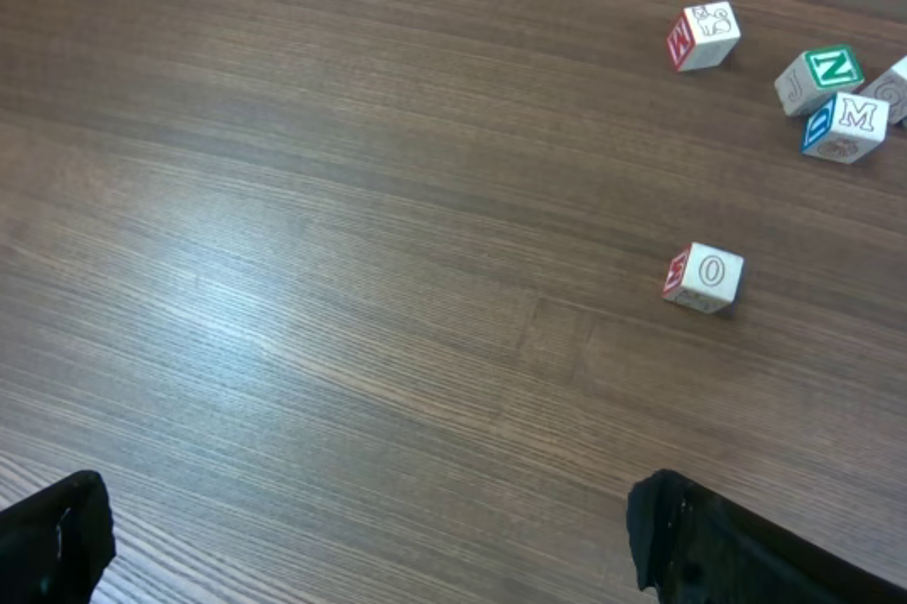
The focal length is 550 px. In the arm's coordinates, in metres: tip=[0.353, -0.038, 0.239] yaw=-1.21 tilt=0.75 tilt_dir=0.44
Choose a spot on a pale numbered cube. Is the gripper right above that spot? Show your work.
Pale numbered cube: at (846, 124)
Spot straight below the gripper: (408, 481)
Error right in the image: about 0.288 m
Error up in the image: about 0.222 m
Image right, in the arm's axes = (cos(yaw), sin(yaw)) = (cos(-1.21), sin(-1.21)) = (0.353, -0.936)
Image up, in the arm's axes = (-sin(yaw), cos(yaw)) = (0.936, 0.353)
Move = error right * image right + error up * image up = 0.288 * (0.353, -0.936) + 0.222 * (0.936, 0.353) = (0.309, -0.191) m
New position = tip + move = (0.353, -0.038) + (0.309, -0.191) = (0.662, -0.229) m
Length of the move = sqrt(0.309^2 + (-0.191)^2) = 0.363 m
Lined up (within 0.02 m)? 0.363 >= 0.02, so no
